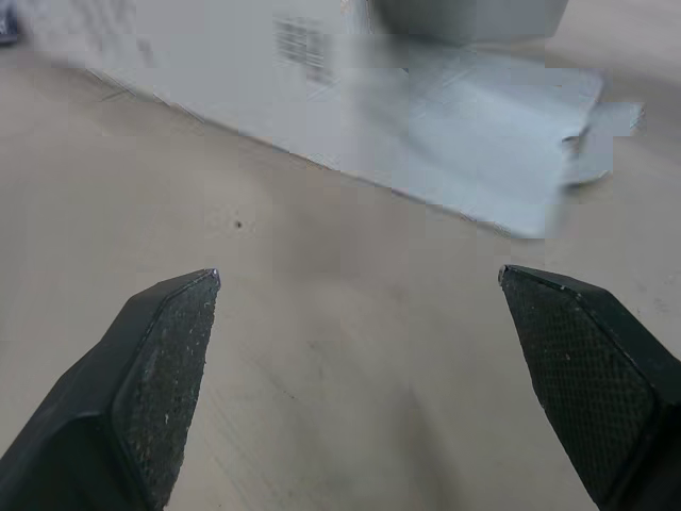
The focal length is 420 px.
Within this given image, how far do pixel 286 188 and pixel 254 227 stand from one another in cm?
2.7

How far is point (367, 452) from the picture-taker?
12.3 centimetres

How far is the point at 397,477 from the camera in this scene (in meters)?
0.118

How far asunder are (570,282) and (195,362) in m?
0.075

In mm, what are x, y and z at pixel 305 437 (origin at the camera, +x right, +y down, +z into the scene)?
(-11, 55, 126)

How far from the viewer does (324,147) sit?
0.711 ft

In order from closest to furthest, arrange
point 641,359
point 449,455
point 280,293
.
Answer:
point 641,359 < point 449,455 < point 280,293

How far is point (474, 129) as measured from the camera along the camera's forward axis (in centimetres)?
22.2

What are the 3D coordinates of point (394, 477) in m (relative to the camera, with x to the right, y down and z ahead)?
(0.015, 0.063, 0.118)

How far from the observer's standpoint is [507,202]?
0.187m

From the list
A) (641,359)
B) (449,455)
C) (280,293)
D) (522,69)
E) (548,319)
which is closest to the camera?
(641,359)

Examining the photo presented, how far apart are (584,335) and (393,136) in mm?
167

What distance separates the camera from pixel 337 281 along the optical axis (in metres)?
0.163

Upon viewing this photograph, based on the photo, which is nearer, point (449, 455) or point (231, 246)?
point (449, 455)

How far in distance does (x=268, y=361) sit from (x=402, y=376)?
4.5 centimetres

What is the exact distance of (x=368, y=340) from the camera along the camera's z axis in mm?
146

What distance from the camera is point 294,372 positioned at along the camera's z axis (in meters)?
0.139

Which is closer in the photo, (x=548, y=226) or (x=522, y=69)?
(x=548, y=226)

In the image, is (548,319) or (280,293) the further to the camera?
(280,293)

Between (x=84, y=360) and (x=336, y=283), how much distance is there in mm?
106

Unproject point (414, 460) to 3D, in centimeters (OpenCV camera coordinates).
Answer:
(2.1, 5.9, 12.0)

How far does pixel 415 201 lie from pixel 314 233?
0.158ft

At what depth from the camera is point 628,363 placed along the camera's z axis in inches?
2.42
